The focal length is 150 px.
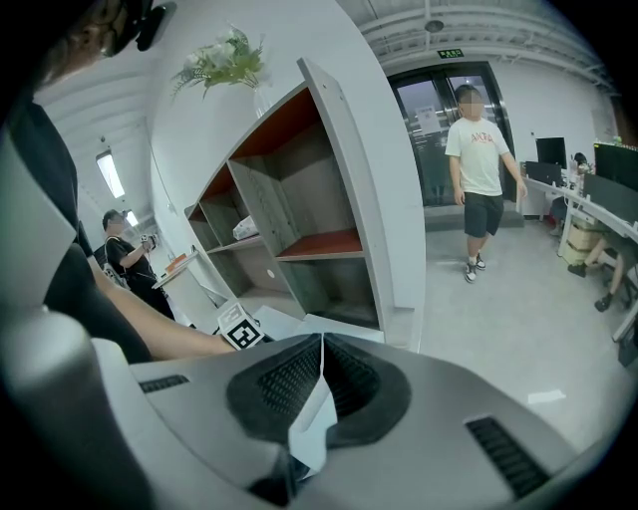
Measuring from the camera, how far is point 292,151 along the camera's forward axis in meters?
0.334

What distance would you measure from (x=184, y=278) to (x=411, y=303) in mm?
1616

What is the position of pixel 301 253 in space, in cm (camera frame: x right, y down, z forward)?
(-4.7, -1.2, 34.8)

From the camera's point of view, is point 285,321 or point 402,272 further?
point 285,321

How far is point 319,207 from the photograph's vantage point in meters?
0.392

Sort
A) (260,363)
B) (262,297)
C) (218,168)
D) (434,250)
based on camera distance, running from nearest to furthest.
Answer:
(260,363) < (218,168) < (262,297) < (434,250)

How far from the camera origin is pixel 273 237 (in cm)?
39.3

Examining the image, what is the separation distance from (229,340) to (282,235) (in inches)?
11.52

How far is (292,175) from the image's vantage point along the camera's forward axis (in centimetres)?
37.4

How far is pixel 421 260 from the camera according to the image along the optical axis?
331mm

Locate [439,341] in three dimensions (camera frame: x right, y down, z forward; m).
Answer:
(1.027, 0.724, 1.019)

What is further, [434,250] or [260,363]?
[434,250]

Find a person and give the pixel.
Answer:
(479,169)

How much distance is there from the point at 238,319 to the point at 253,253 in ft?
1.633

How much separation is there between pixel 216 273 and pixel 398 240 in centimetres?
159.7

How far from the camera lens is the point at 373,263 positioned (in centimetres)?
25.3

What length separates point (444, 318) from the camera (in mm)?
1155

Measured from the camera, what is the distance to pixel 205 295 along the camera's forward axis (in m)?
1.226
